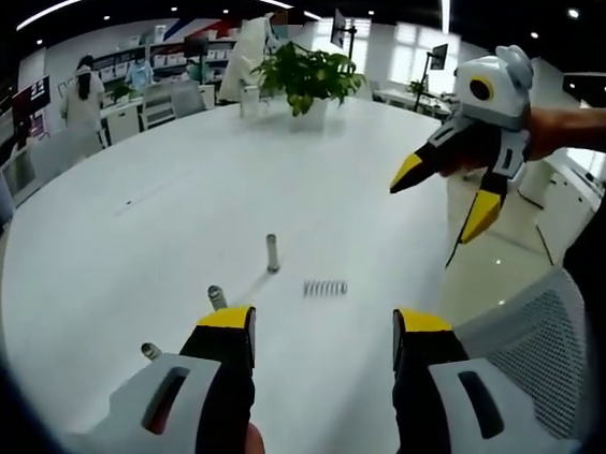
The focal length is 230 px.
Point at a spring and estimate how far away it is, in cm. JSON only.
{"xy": [314, 288], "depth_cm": 27.0}
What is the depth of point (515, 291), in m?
1.213
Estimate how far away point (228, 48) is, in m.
4.195
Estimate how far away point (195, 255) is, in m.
0.280
